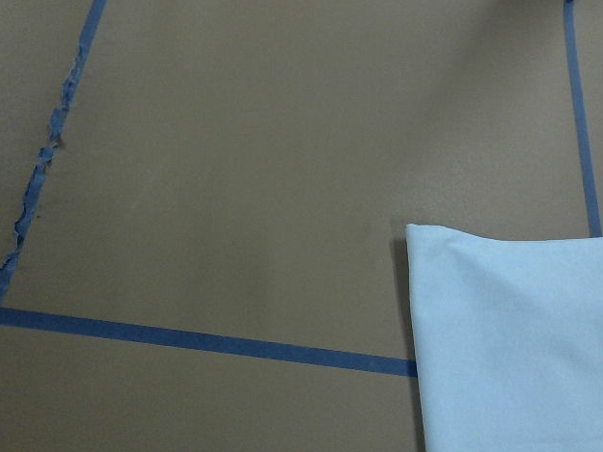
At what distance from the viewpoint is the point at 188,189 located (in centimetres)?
30.8

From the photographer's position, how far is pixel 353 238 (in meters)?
0.311

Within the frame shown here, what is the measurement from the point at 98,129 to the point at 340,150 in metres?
0.172

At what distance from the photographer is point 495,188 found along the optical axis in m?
0.340

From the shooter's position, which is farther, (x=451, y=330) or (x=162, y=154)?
(x=162, y=154)

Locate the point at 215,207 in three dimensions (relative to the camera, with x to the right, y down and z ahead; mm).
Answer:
(-59, -13, 306)

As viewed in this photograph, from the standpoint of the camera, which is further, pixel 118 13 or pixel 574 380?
pixel 118 13

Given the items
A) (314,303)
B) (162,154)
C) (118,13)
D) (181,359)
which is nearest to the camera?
(181,359)

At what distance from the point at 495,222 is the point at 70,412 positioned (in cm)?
30.4

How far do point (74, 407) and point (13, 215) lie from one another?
128mm

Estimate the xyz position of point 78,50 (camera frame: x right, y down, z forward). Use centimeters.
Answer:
(-16.6, -13.1, 33.4)

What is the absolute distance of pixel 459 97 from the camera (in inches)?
14.36

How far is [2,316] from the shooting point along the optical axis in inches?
10.46

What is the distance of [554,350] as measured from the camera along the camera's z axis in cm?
30.0

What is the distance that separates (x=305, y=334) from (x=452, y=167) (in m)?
0.170

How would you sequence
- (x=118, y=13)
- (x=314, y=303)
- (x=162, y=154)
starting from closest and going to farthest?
(x=314, y=303) < (x=162, y=154) < (x=118, y=13)

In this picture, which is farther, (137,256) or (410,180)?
(410,180)

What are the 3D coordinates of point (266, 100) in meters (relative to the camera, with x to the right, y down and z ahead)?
(-0.026, -0.095, 0.340)

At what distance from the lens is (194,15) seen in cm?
35.8

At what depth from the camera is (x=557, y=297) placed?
0.313 m

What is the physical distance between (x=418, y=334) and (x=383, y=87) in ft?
0.636

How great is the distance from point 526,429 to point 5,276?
0.337 metres

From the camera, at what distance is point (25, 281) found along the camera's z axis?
274mm
